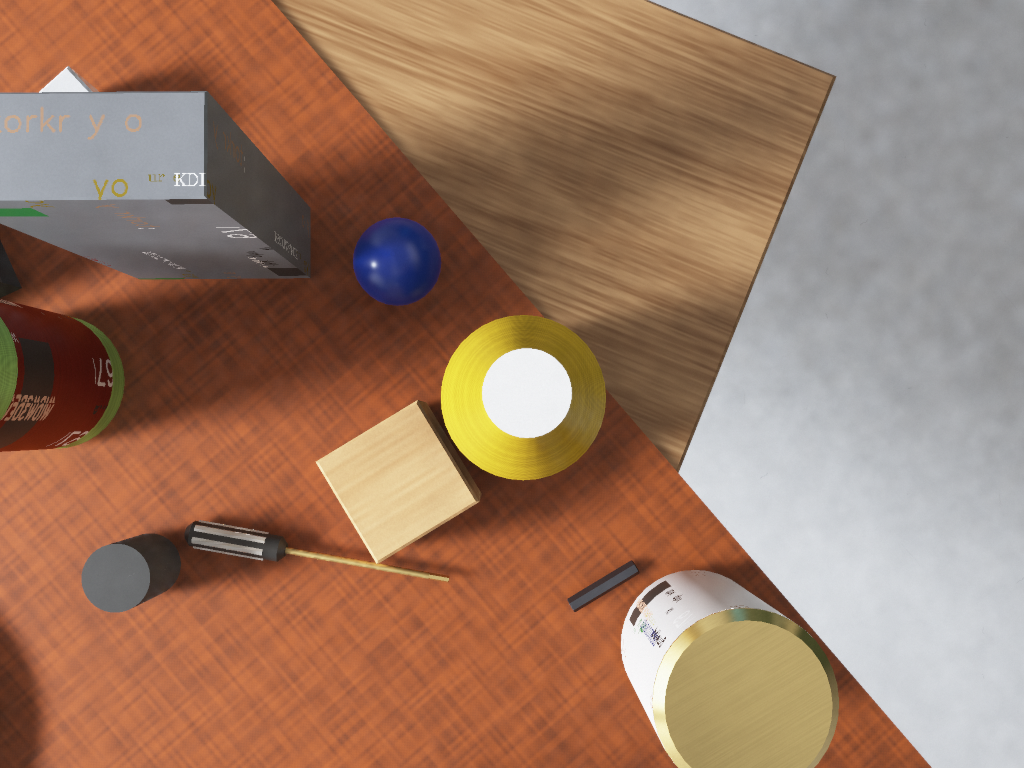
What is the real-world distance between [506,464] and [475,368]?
0.039 meters

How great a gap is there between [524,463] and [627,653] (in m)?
0.147

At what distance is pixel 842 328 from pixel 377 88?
3.426ft

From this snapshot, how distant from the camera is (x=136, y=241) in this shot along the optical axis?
0.392m

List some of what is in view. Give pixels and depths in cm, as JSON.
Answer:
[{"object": "block", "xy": [399, 480], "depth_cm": 43.7}, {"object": "screwdriver", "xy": [274, 548], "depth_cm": 47.6}]

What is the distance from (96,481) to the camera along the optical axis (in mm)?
489

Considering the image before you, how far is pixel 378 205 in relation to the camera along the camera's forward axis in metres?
0.497

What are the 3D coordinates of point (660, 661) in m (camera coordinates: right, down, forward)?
(0.059, 0.110, 0.385)

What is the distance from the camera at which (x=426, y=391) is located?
19.40 inches

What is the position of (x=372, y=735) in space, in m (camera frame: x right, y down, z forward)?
(-0.070, 0.176, 0.485)

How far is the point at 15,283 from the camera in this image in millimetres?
487

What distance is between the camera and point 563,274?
49.9 cm

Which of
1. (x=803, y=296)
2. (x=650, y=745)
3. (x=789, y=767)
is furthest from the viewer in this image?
(x=803, y=296)

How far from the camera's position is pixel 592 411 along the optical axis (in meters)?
0.366

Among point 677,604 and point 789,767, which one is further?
point 677,604

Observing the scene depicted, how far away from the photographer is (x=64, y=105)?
1.051 feet

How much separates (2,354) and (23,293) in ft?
0.447

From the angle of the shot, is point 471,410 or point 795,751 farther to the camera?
point 795,751
